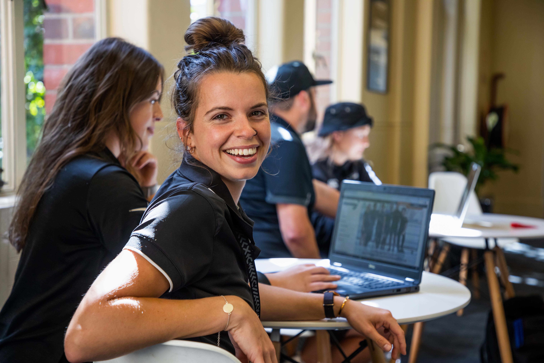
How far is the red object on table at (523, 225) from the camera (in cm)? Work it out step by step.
Edge pixels: (510, 225), (536, 226)
Physical size ≈ 13.9 cm
Size in pixels = √((536 − 510)² + (226 − 225)²) = 26 px
Focal length ≈ 480 px
Distance from the camera = focal length × physical size ÷ size in pixels = 480 × 13.9 ÷ 26 = 256.6 cm
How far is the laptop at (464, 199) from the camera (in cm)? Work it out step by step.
Edge pixels: (480, 165), (430, 230)
Physical size ≈ 43.3 cm
Size in pixels = √((480 − 430)² + (230 − 165)²) = 82 px
Distance from the camera = focal length × physical size ÷ size in pixels = 480 × 43.3 ÷ 82 = 253.5 cm
